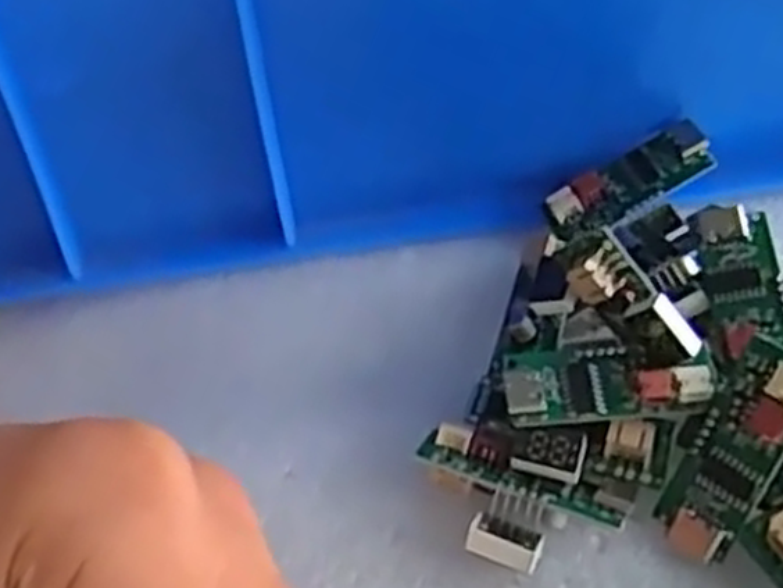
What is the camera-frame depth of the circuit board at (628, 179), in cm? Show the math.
Edge pixels: (549, 226), (706, 137)
Real span across the view: about 4.1 cm
Span in pixels = sqrt((706 - 549)^2 + (226 - 137)^2) = 180 px
Focal length: about 1040 px
Distance = focal length * real span / span in pixels = 1040 * 4.1 / 180 = 23.7 cm
